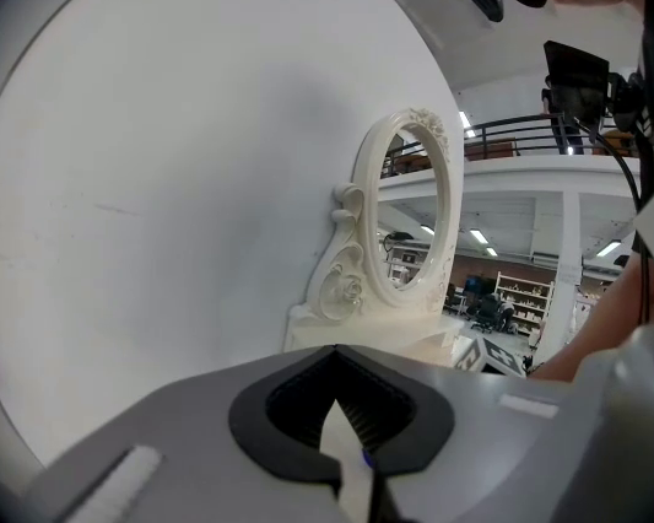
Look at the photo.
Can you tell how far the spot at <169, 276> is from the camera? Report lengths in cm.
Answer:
Around 26.7 centimetres
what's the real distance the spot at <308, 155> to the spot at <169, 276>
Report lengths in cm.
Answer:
Around 35.8 centimetres
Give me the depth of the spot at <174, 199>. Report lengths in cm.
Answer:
Around 25.3 centimetres
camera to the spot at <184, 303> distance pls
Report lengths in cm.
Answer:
Around 28.5 centimetres
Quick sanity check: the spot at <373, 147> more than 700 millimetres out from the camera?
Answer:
No
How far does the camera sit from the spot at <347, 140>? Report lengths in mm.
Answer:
Around 411 millimetres
